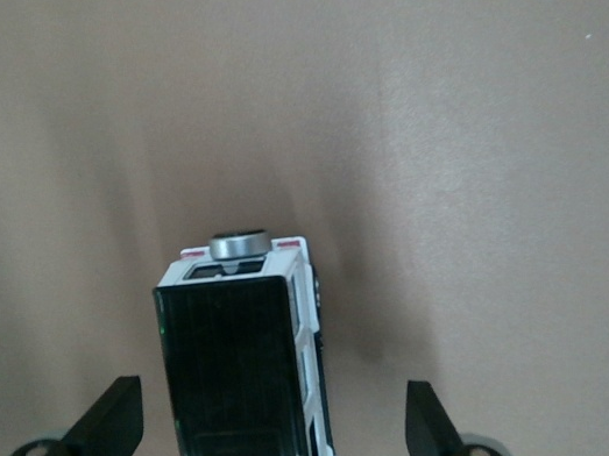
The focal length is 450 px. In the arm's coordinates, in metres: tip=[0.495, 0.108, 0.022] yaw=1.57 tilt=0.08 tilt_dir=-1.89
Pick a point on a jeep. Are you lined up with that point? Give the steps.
Jeep: pixel (245, 371)
Spot straight below the gripper: (278, 391)
Gap right in the image ≈ -0.007 m
Gap up in the image ≈ 0.019 m
Image right, in the arm's axes = (cos(yaw), sin(yaw)) = (cos(1.57), sin(1.57)) = (0.001, 1.000)
Image up, in the arm's axes = (-sin(yaw), cos(yaw)) = (-1.000, 0.001)
Move = gap right × image right + gap up × image up = -0.007 × (0.001, 1.000) + 0.019 × (-1.000, 0.001) = (-0.019, -0.007) m
New position = tip + move = (0.495, 0.108) + (-0.019, -0.007) = (0.476, 0.101) m
Length of the move = √((-0.019)² + (-0.007)²) = 0.02025 m
Lined up (within 0.02 m)? 0.02025 ≥ 0.02, so no
